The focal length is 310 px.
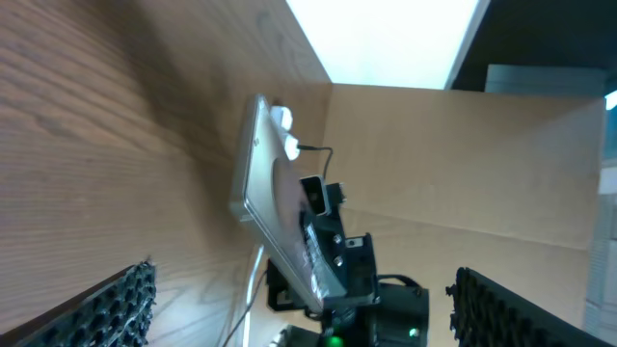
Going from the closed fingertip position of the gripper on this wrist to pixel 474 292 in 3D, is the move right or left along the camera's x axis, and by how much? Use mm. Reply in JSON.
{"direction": "right", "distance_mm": 45}

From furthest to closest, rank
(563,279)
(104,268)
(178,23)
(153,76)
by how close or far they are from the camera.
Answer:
(563,279) > (178,23) > (153,76) > (104,268)

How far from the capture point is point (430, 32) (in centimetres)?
68.2

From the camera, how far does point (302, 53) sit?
0.77m

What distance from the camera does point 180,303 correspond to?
0.45m

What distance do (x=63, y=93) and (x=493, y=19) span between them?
2.693 ft

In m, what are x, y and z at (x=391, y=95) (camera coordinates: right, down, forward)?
(0.261, -0.250, 1.007)

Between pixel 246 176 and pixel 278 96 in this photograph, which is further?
pixel 278 96

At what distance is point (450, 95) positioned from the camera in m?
0.95

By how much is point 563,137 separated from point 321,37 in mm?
704

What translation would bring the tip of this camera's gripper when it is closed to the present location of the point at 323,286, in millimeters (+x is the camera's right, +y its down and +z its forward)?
(11, 55, 149)

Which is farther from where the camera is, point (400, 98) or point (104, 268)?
point (400, 98)

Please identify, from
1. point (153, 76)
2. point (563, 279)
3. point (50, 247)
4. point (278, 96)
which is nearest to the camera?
point (50, 247)

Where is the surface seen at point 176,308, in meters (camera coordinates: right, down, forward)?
(-0.190, 0.192, 0.442)

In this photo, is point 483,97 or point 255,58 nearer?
point 255,58

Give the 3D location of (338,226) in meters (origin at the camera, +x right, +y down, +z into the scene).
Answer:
(0.025, 0.046, 0.276)

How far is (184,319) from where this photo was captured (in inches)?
18.27

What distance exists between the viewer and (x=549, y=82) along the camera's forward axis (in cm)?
88.1

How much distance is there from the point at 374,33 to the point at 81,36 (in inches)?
23.91

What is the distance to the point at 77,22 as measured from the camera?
0.842 ft

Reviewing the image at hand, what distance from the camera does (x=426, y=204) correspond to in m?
0.94

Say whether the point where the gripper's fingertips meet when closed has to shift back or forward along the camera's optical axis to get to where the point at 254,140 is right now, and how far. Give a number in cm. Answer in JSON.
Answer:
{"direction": "forward", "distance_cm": 6.6}

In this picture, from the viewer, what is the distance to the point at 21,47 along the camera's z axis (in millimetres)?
224

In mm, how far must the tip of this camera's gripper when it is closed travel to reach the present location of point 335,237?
172

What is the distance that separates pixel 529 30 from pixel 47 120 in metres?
0.92

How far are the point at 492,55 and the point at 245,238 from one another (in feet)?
2.70

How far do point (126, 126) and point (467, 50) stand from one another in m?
0.74
